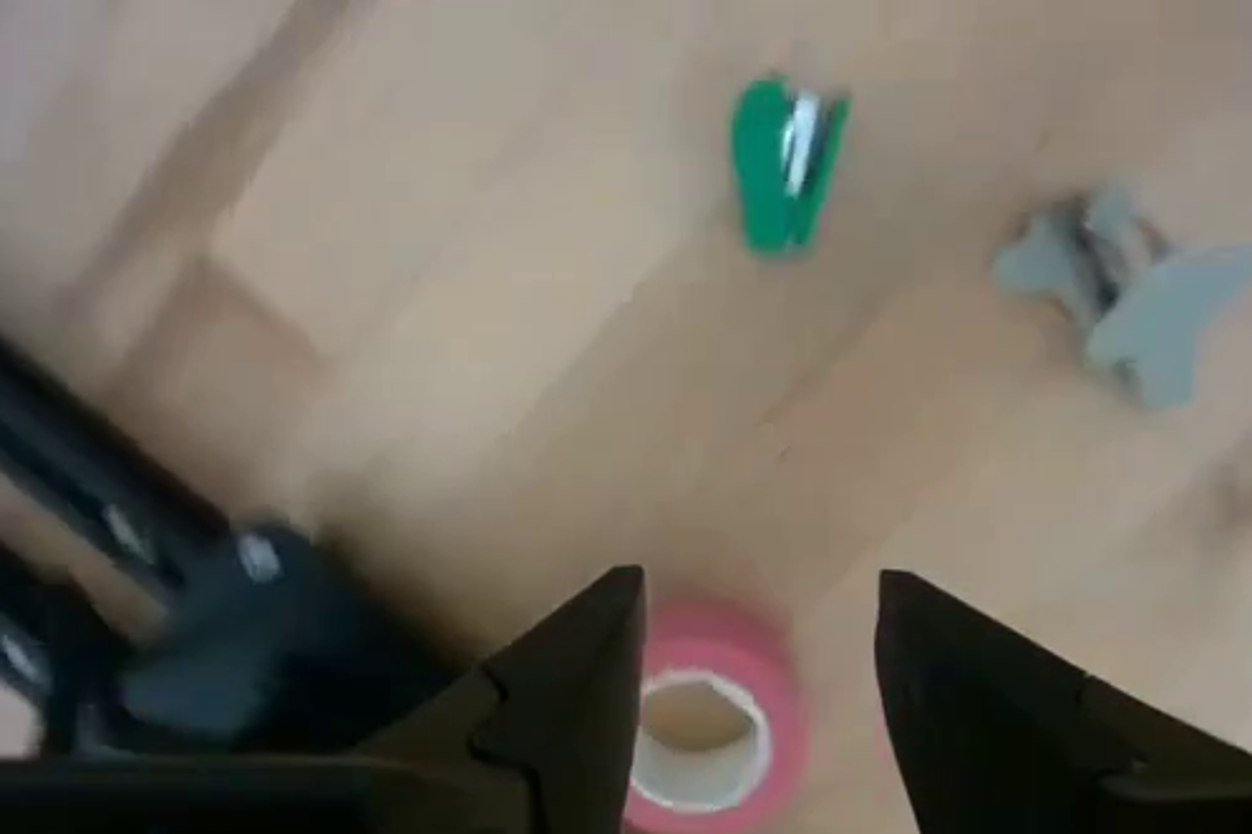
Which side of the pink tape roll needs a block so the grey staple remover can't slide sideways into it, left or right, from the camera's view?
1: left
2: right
2

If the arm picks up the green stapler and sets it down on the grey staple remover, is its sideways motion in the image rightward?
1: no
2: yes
2

